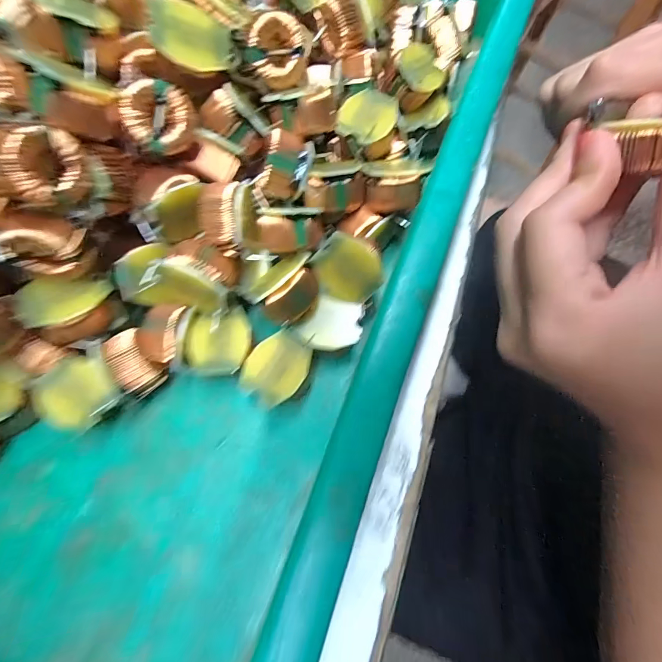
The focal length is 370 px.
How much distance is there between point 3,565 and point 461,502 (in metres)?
0.29

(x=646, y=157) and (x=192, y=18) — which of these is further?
(x=192, y=18)

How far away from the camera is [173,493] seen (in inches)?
6.33

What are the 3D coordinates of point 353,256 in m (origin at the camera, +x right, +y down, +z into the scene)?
(0.010, -0.032, 0.159)

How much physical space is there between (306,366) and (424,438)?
0.06 metres

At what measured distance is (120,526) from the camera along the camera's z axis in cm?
15.6

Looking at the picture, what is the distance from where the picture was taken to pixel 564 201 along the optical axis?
125 mm

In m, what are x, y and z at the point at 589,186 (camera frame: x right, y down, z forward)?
(0.087, -0.048, 0.123)

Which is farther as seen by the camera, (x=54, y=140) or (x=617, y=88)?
(x=617, y=88)

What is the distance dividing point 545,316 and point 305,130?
126 mm

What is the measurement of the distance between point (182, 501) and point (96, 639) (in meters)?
0.05

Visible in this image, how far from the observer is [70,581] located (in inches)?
5.86

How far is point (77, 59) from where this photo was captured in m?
0.14

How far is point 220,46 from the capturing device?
0.15m

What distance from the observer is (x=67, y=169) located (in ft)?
0.45

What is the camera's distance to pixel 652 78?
0.493ft

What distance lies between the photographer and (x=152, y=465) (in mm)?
165

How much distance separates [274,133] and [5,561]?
211 mm

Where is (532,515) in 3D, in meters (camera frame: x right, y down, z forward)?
(0.154, 0.141, 0.281)

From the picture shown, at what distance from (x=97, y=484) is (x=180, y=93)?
167mm
